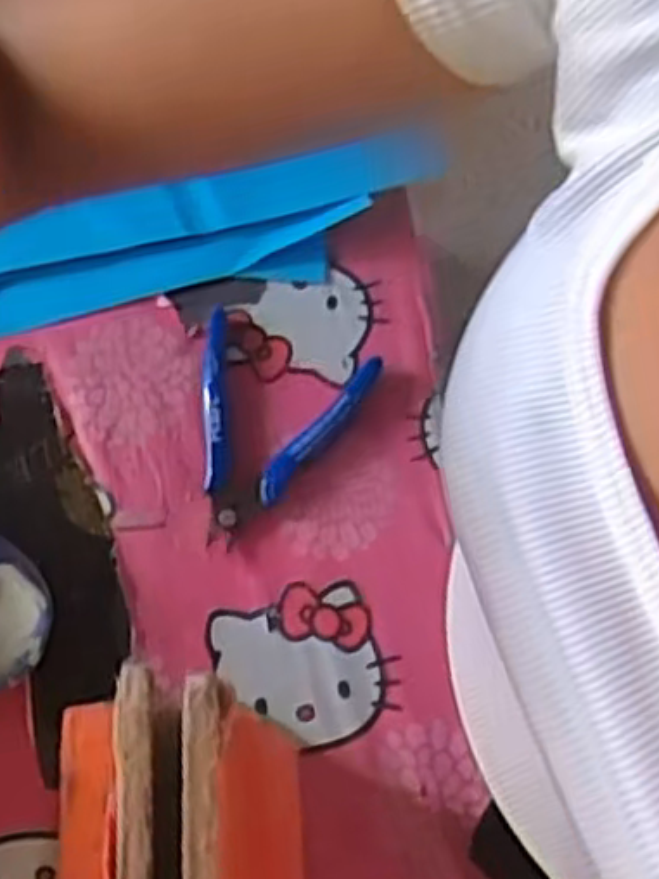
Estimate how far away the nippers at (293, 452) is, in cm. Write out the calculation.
Endpoints: (216, 307), (214, 539)
Physical size ≈ 11.3 cm
Size in the image = √((216 - 214)² + (539 - 307)²) = 232 px
Focal length ≈ 1120 px
Depth = focal length · physical size / size in the image = 1120 · 11.3 / 232 = 54.6 cm
